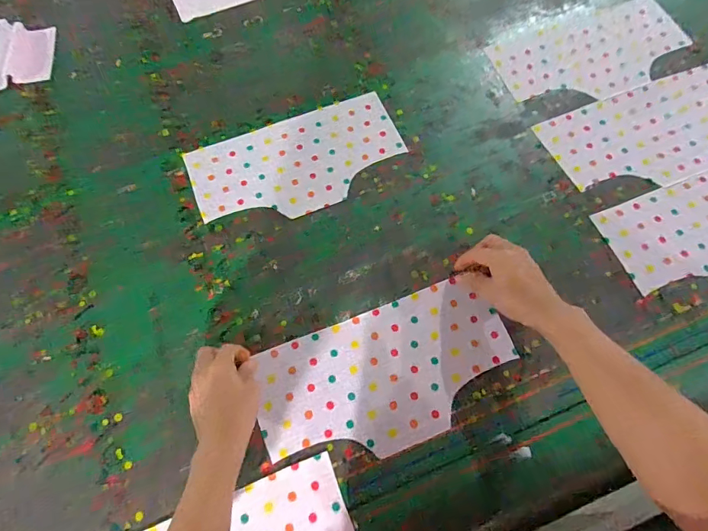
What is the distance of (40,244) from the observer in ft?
2.001

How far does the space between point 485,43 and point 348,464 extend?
69.4 cm

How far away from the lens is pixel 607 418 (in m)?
0.440

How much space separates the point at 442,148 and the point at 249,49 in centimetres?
38.1

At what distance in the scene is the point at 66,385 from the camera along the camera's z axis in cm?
53.0

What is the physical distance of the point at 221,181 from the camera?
64.1cm

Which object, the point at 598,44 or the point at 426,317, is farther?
the point at 598,44

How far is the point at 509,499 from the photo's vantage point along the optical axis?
0.492 metres

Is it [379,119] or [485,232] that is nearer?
[485,232]

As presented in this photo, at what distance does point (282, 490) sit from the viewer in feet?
1.597

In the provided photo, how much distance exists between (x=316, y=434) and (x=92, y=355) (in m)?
0.309

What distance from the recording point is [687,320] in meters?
0.570

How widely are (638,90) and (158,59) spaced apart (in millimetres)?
795

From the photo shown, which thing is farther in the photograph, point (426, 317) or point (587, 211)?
point (587, 211)

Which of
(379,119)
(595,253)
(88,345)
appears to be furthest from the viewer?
(379,119)

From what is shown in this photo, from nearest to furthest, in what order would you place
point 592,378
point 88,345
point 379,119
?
point 592,378 → point 88,345 → point 379,119

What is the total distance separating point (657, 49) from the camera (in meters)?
0.735

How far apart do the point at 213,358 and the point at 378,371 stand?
0.200m

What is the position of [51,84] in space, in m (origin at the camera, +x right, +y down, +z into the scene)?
(-0.520, -0.311, 0.716)

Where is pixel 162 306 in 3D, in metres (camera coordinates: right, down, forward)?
(-0.257, 0.055, 0.565)

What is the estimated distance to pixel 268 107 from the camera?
2.260 ft

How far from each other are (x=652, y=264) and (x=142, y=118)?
78.5 cm

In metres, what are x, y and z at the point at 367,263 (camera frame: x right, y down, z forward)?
(0.017, -0.002, 0.597)
